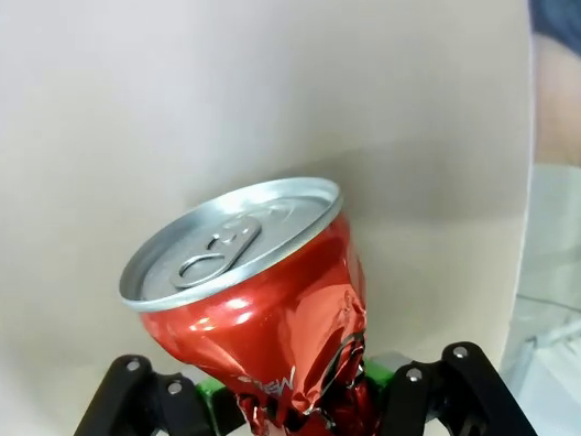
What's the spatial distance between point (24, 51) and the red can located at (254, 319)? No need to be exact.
Around 12 cm, point to point.
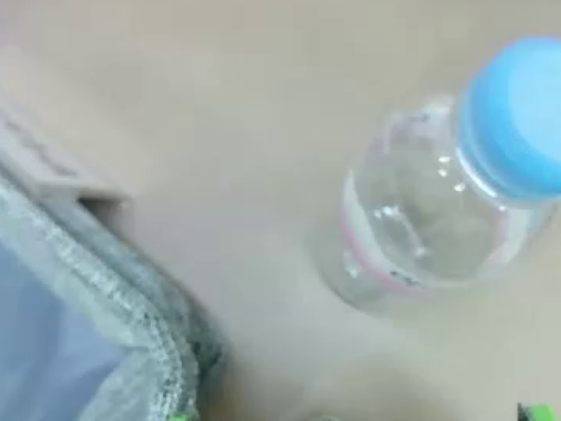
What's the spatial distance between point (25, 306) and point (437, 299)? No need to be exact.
Around 19 cm, point to point.
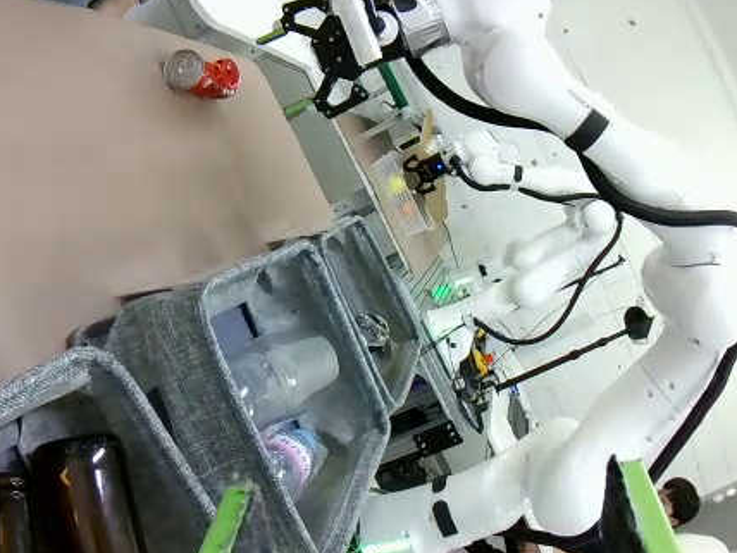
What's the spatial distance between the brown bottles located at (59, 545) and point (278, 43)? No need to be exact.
Around 124 cm, point to point.
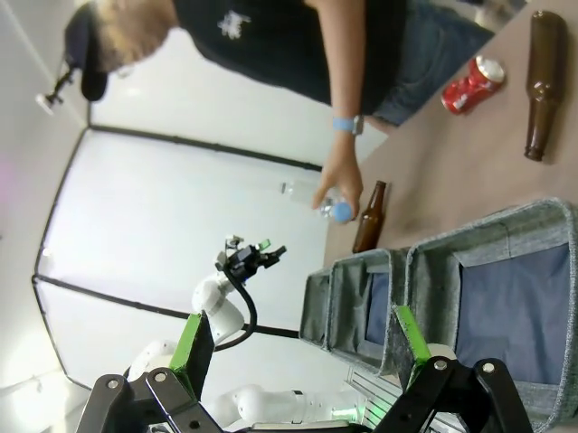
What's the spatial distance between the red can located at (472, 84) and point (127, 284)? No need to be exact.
Around 157 cm, point to point.
